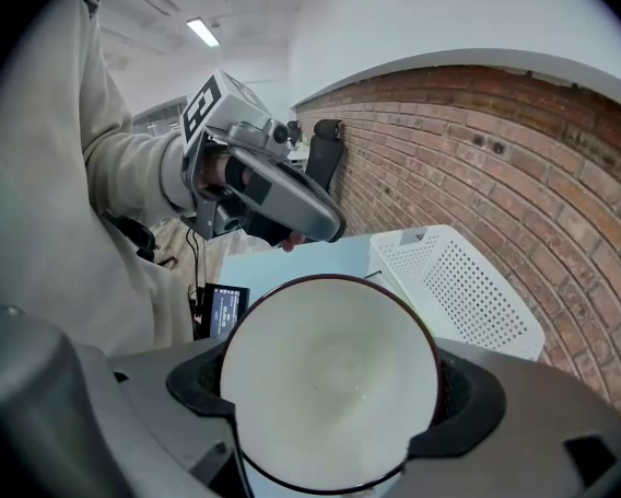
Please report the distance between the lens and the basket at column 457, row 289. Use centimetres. 32.6 centimetres.
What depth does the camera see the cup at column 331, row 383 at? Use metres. 0.080 metres.
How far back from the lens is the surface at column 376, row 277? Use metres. 0.205 metres.
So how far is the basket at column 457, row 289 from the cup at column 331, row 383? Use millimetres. 444 millimetres.
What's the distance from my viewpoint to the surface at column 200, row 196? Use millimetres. 138 millimetres.
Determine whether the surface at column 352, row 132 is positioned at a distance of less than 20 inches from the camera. No.
